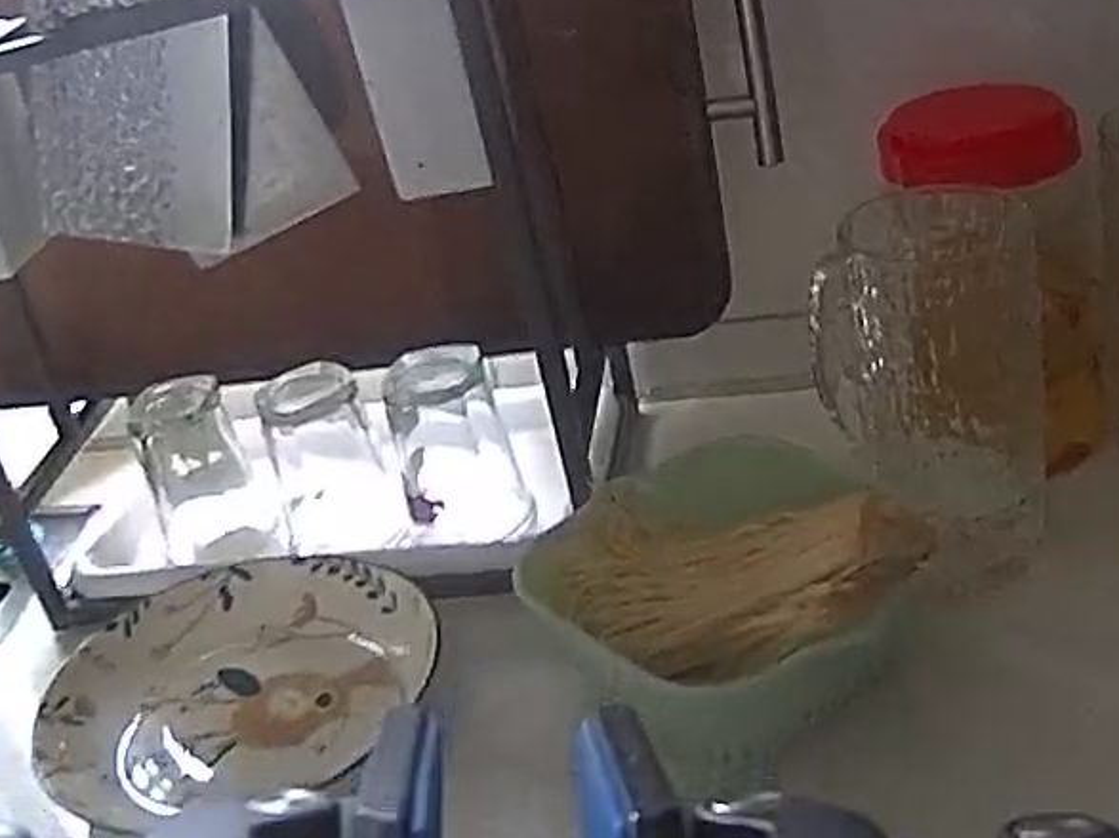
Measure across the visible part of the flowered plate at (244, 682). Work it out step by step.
True size ≈ 18.5 cm
Edges: (33, 739), (438, 630)
Size in the image = √((438 - 33)² + (739 - 630)²) = 419 px
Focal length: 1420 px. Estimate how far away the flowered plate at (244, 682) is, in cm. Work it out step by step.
Distance from the camera = focal length · true size / size in the image = 1420 · 18.5 / 419 = 62.7 cm
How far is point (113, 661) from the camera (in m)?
0.63
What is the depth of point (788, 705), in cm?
47.9
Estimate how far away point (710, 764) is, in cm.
50.3
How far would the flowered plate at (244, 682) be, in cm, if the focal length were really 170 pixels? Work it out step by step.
Distance from the camera = focal length · true size / size in the image = 170 · 18.5 / 419 = 7.5 cm
